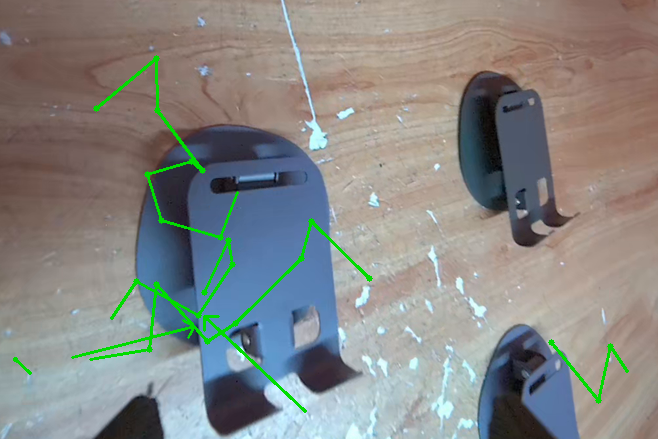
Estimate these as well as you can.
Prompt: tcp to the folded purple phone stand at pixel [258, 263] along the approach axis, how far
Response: 0.068 meters ahead.

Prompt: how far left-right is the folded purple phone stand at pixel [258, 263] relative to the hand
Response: I'd say 0.023 meters left.

